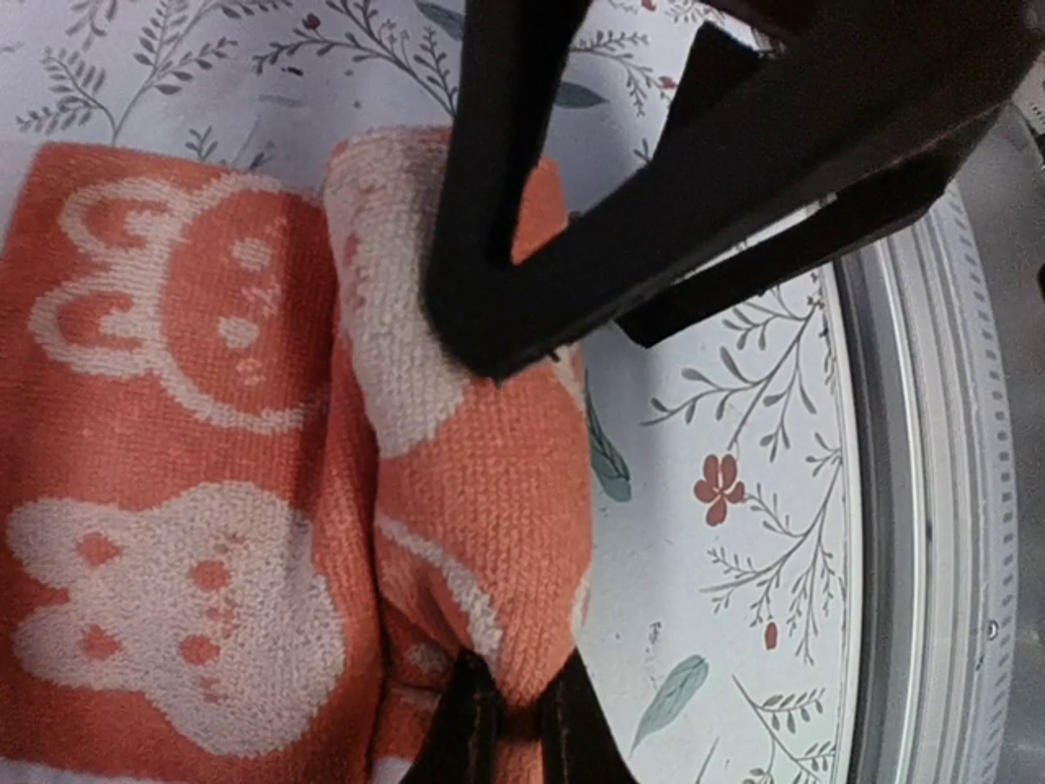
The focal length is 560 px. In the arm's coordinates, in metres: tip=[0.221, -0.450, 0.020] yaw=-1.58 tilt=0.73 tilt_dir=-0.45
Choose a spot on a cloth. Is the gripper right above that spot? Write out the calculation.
Cloth: pixel (270, 507)
Going straight down, the gripper lands at: (487, 640)
Offset right in the picture ≈ -0.044 m
Offset up in the picture ≈ 0.029 m
Picture right, in the arm's axes = (cos(yaw), sin(yaw)) = (cos(-1.58), sin(-1.58)) = (-0.009, -1.000)
Picture up, in the arm's axes = (-sin(yaw), cos(yaw)) = (1.000, -0.009)
Move = offset right × picture right + offset up × picture up = -0.044 × (-0.009, -1.000) + 0.029 × (1.000, -0.009) = (0.029, 0.044) m
New position = tip + move = (0.221, -0.450) + (0.029, 0.044) = (0.250, -0.406) m
Length of the move = √(0.029² + 0.044²) = 0.053 m
Lined up (within 0.02 m)? 0.053 ≥ 0.02, so no
